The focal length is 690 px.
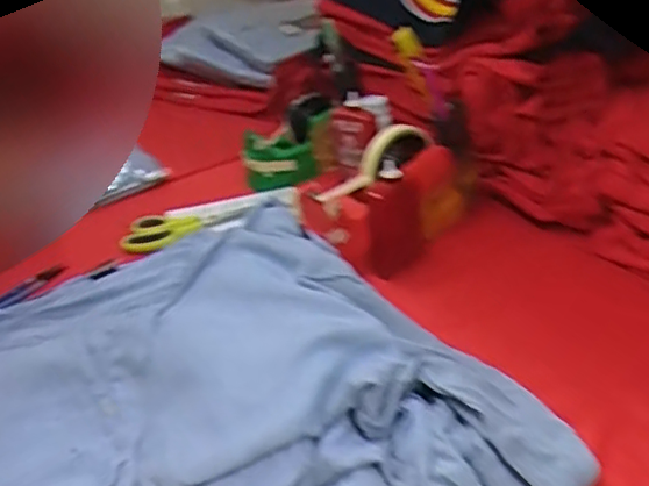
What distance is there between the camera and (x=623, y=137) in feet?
2.09

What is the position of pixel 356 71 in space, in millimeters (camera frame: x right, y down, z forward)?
(42, -224, 899)

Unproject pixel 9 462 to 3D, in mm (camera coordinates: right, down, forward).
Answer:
(-228, 159, 499)

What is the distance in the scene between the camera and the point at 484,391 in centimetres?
48.9

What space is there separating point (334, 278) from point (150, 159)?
0.47 m

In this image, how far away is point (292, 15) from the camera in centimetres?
117.2

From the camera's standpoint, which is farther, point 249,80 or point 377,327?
point 249,80

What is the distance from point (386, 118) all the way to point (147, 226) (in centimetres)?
31.9

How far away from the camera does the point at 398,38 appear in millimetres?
680

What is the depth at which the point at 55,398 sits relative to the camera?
0.55 metres

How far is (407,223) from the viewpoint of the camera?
0.69 m

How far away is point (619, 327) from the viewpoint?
624 millimetres

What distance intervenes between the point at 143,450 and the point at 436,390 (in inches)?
8.74

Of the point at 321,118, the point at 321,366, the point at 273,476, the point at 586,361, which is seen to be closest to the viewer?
the point at 273,476

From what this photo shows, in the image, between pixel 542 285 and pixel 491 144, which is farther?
pixel 491 144

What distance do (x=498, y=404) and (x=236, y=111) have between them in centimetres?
68.4

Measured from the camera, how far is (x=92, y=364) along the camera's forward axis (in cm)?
56.0

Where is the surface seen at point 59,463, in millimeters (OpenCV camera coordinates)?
(-188, 157, 490)

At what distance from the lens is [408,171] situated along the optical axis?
0.68m

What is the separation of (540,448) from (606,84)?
15.07 inches

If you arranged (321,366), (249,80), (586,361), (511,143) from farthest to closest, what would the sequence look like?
(249,80), (511,143), (586,361), (321,366)

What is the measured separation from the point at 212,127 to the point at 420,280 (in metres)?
0.46

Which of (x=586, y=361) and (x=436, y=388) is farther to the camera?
(x=586, y=361)
